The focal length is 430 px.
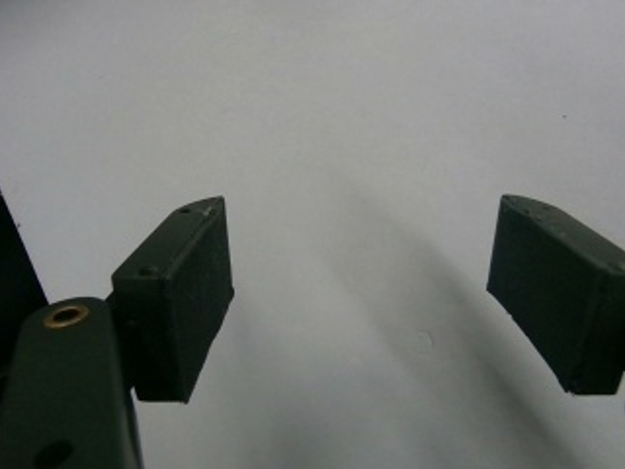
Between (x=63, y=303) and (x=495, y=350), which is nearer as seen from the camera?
(x=63, y=303)

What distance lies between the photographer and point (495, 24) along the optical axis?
164 millimetres

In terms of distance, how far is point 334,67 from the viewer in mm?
177

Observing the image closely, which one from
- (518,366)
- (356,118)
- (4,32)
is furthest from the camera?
(4,32)

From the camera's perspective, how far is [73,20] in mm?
240

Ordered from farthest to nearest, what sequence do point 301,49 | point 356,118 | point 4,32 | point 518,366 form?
point 4,32 → point 301,49 → point 356,118 → point 518,366

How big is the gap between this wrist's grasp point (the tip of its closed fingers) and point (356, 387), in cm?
4.4

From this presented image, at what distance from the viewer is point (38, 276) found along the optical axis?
0.578 feet

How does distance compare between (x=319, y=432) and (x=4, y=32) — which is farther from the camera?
(x=4, y=32)

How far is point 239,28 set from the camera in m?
0.20

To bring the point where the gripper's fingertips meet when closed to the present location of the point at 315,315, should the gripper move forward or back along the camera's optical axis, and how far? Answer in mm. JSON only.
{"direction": "forward", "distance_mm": 29}

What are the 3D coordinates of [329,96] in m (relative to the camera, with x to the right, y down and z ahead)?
(0.007, -0.056, 0.172)

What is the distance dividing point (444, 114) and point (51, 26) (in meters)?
0.23

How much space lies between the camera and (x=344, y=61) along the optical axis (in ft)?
0.58

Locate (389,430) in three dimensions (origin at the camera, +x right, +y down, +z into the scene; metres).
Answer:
(0.022, 0.057, 0.122)

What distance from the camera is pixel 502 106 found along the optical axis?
0.15 metres

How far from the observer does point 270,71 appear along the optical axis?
0.609 ft

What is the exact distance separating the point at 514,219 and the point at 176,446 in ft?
0.40

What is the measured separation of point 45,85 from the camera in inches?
8.82

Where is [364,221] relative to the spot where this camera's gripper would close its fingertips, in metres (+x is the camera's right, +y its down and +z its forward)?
(0.004, -0.011, 0.036)

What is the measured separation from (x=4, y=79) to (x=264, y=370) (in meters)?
0.22

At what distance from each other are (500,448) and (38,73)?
27.0 cm

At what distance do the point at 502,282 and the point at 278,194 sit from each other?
0.296ft

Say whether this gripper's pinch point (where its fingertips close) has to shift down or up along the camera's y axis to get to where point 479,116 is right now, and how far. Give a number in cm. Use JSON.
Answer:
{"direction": "up", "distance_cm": 4.9}

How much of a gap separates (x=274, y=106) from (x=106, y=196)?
81mm

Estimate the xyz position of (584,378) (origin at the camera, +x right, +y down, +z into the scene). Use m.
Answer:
(0.048, 0.025, 0.073)
